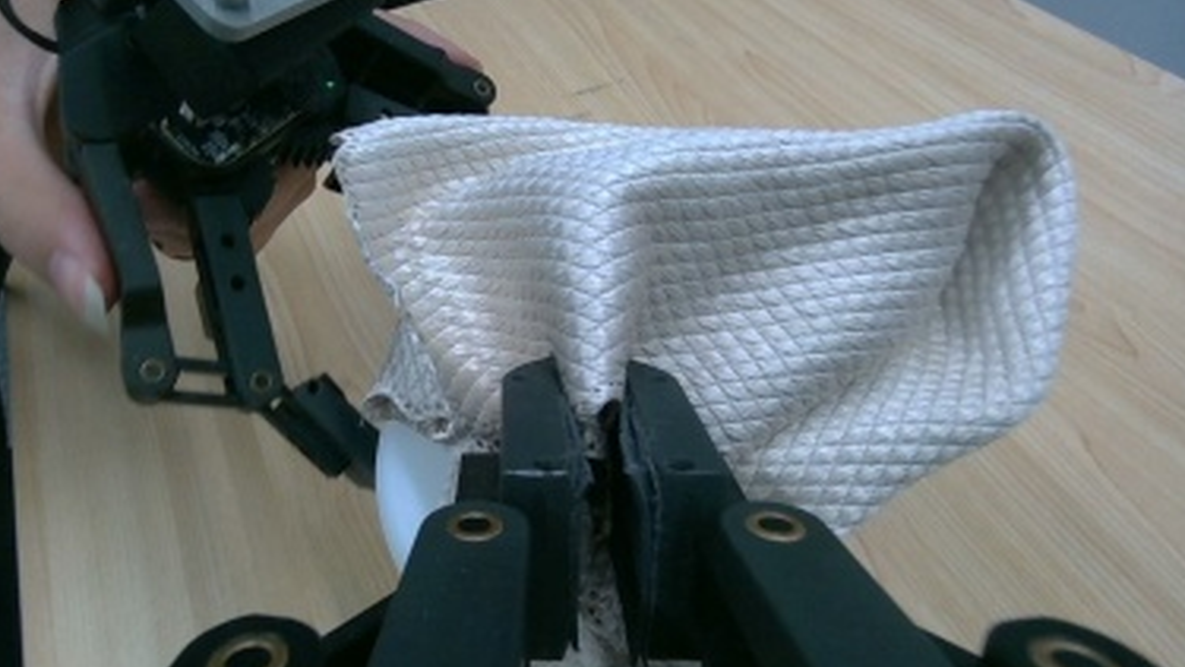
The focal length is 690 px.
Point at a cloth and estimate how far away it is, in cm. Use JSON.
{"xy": [741, 260], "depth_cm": 10.6}
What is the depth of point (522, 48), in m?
0.419
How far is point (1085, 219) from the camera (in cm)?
31.1
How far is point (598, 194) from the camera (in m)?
0.095
